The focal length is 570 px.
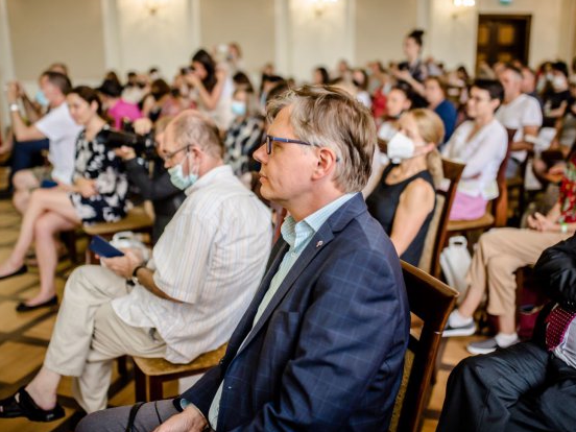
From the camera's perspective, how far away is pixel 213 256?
184cm

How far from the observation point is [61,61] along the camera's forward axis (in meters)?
9.86

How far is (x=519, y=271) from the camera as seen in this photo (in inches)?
108

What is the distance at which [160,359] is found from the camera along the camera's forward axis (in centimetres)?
194

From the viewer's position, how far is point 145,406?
1529 millimetres

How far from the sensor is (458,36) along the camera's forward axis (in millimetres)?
13006

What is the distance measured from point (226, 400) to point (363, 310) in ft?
1.29

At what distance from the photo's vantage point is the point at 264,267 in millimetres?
2039

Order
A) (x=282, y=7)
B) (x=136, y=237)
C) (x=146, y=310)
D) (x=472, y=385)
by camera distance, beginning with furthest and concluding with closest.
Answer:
1. (x=282, y=7)
2. (x=136, y=237)
3. (x=146, y=310)
4. (x=472, y=385)

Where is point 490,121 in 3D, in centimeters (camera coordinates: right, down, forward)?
(132, -61, 372)

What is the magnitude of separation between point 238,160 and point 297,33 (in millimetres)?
8420

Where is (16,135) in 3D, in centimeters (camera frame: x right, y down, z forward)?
(-211, -63, 440)

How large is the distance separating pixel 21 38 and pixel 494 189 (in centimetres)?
867

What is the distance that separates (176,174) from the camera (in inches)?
86.6

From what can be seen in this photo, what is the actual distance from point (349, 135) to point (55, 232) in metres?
2.73

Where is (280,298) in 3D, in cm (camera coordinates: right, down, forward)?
(-2, 18, 122)

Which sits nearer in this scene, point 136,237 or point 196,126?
point 196,126

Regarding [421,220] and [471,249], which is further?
[471,249]

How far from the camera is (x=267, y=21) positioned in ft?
38.0

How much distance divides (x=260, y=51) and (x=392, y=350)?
1112cm

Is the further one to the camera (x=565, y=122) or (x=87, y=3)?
(x=87, y=3)

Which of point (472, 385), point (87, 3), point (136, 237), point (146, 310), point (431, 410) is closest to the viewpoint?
point (472, 385)

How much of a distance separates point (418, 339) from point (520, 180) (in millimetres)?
3487
